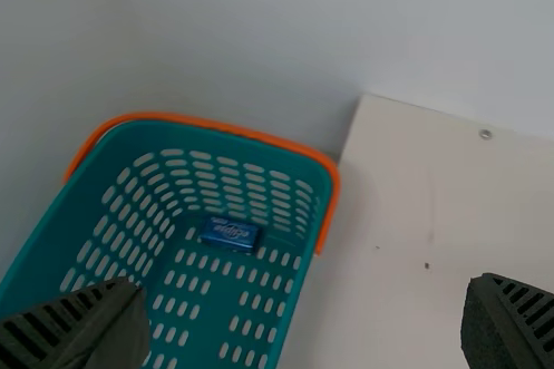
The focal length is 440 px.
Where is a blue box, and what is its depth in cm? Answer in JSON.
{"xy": [231, 234], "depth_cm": 62.6}
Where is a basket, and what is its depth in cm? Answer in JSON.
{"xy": [52, 258], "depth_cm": 42.3}
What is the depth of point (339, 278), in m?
0.47
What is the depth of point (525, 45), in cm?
47.2
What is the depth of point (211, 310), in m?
0.59
